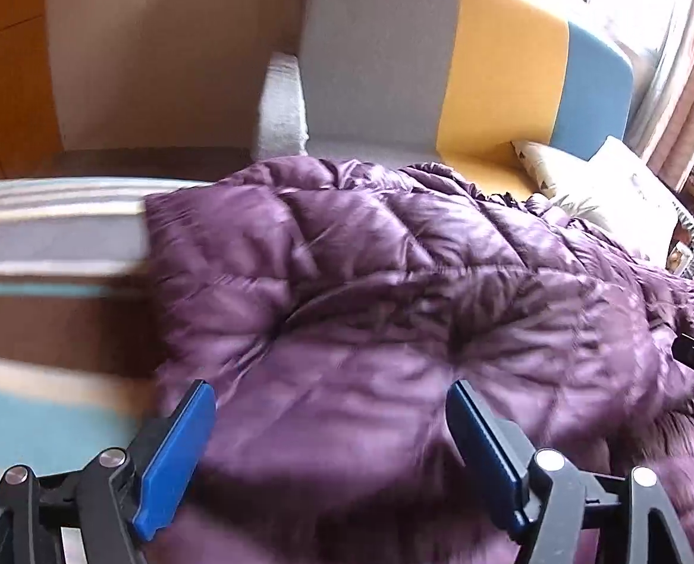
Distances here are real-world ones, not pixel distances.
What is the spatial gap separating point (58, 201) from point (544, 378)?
0.327 m

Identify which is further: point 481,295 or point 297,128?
point 297,128

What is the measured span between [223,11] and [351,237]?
43.35 inches

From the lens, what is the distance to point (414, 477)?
11.1 centimetres

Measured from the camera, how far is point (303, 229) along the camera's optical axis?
0.171m

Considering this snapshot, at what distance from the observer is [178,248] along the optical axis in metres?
0.152

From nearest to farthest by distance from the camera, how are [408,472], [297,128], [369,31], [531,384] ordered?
[408,472], [531,384], [297,128], [369,31]

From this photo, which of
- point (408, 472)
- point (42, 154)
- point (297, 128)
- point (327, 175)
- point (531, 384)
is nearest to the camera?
point (408, 472)

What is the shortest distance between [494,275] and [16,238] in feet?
0.986

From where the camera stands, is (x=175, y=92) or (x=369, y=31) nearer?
(x=369, y=31)

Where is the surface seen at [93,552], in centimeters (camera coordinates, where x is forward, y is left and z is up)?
(3.7, 4.2, -4.6)

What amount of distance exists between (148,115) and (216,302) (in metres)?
1.207

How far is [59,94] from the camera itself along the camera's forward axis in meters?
0.868

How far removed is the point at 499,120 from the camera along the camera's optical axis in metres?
0.860

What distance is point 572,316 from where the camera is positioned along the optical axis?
16.2 cm

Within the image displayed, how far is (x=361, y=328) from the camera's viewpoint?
0.500 feet

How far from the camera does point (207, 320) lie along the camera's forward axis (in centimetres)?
13.7

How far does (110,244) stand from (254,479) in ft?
0.547

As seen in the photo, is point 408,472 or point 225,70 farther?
point 225,70

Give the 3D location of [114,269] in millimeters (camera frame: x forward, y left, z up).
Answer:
(178, 131, 8)

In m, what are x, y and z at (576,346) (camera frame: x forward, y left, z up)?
(0.153, -0.113, -0.031)

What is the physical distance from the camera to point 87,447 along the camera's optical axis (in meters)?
0.112

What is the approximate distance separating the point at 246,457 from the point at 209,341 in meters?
0.048
